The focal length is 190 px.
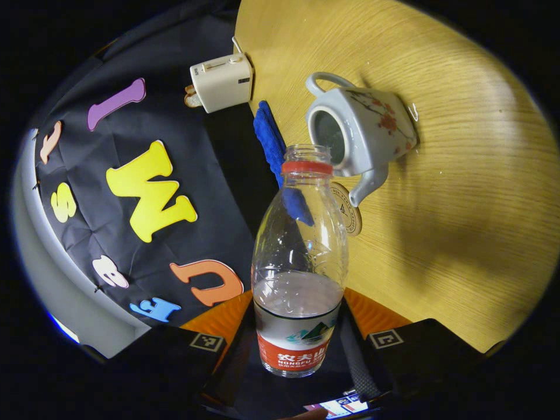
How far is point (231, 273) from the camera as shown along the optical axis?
0.690 metres

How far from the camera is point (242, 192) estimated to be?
624 millimetres

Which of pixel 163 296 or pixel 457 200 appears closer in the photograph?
pixel 457 200

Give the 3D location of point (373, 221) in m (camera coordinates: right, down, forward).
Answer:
(0.129, 0.018, 0.235)

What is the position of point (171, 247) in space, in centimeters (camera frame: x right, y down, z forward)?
(-43.4, 16.3, 63.5)

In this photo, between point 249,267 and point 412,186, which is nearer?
point 412,186

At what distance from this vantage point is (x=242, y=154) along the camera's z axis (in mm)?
598

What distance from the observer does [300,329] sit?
0.084 metres

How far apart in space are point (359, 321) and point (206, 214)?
0.627m

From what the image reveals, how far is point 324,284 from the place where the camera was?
8.8cm

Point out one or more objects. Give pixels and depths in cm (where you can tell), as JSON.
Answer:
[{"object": "water bottle", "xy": [300, 275]}, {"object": "coaster", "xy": [347, 200]}, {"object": "teapot", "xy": [360, 132]}, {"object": "table", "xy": [451, 192], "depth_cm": 10.1}]

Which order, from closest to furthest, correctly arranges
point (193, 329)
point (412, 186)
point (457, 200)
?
1. point (193, 329)
2. point (457, 200)
3. point (412, 186)

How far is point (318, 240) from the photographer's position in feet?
0.292

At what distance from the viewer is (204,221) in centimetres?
62.9

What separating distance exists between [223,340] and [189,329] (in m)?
0.025

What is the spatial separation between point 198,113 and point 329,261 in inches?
26.80

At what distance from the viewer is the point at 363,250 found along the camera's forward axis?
296 millimetres

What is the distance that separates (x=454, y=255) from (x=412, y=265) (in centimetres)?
7.3
